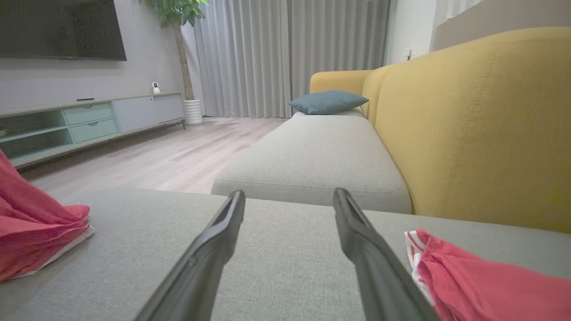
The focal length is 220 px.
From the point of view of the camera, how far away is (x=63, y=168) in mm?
1759

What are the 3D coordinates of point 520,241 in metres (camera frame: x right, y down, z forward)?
(0.348, 0.094, 0.310)

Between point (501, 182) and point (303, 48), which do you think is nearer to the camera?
point (501, 182)

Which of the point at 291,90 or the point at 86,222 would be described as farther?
the point at 291,90

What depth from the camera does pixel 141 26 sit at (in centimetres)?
261.7

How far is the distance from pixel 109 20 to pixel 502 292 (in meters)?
3.338

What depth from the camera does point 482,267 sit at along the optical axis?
200 mm

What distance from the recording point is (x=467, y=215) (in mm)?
446

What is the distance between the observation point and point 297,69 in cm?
347.8

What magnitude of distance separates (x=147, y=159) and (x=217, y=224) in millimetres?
2144

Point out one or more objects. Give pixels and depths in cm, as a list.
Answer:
- blue pillow [328, 101]: 159.5 cm

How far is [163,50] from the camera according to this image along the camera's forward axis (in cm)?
299.5

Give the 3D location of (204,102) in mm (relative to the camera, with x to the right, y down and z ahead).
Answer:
(-1489, -1401, 4036)

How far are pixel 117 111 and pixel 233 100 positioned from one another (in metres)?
2.045

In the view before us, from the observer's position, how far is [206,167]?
1664 millimetres

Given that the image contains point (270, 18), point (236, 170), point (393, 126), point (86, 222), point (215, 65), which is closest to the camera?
point (86, 222)

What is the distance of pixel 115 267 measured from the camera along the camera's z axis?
0.882ft

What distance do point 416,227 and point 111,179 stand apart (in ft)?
6.055
